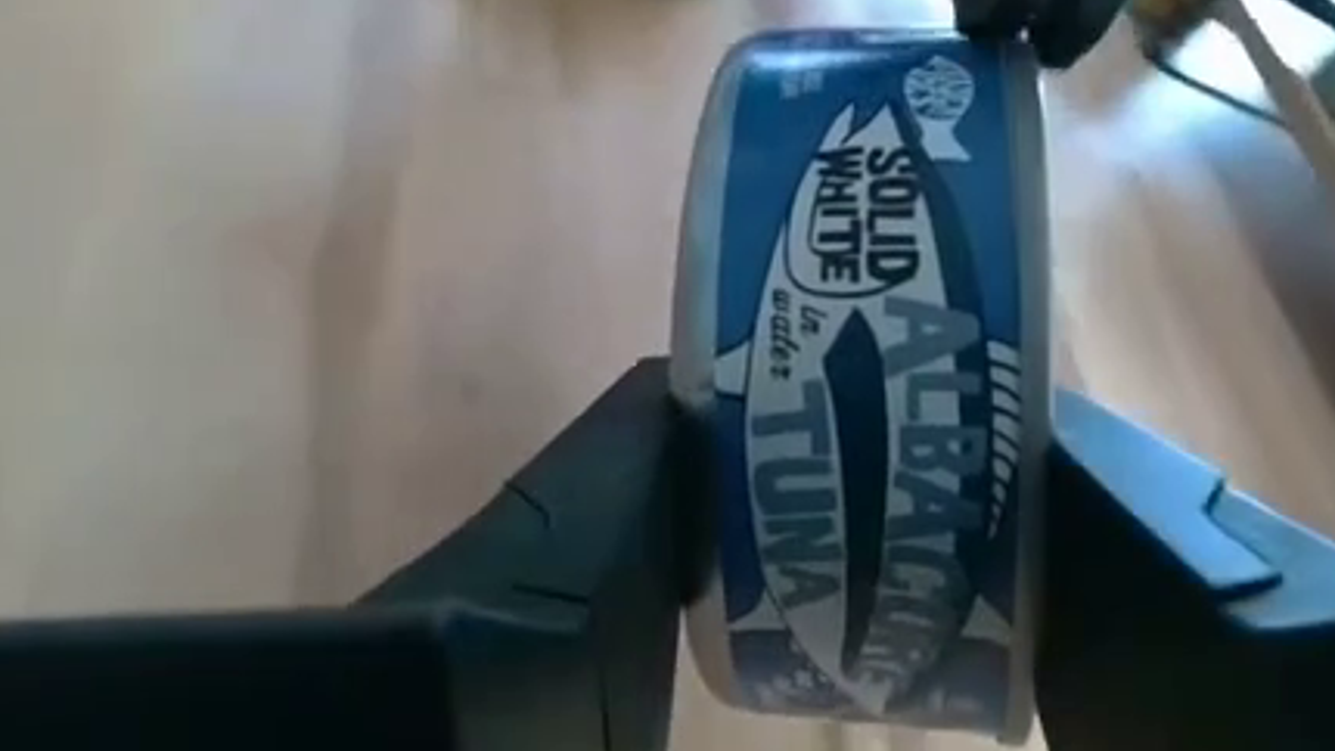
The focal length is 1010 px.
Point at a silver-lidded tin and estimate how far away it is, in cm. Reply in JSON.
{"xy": [864, 305], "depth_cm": 8.6}
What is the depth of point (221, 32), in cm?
18.4
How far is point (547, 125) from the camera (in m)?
0.215
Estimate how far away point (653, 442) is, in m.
0.084
